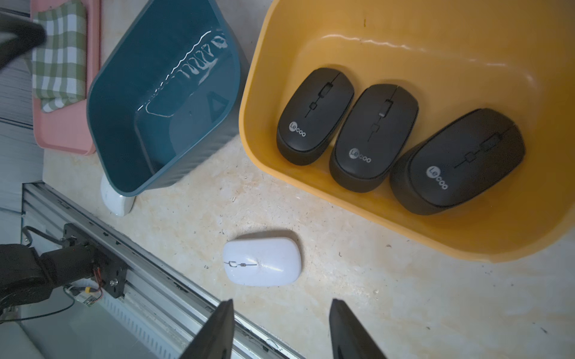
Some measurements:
For the blue bin located at (164, 97) to end up where the matte black mouse located at (314, 111) is, the camera-frame move is 21.4cm to the right, 5.8cm down and 11.0cm back.
The side of the image the yellow plastic box located at (472, 55) must move toward to reach the blue bin located at (164, 97) is the left.
In this shot, the vertical image direction of the matte black mouse with respect to the yellow plastic box located at (472, 55) is down.
Pushing the blue bin located at (164, 97) to the yellow plastic box located at (472, 55) moves it, in depth from the camera, closer
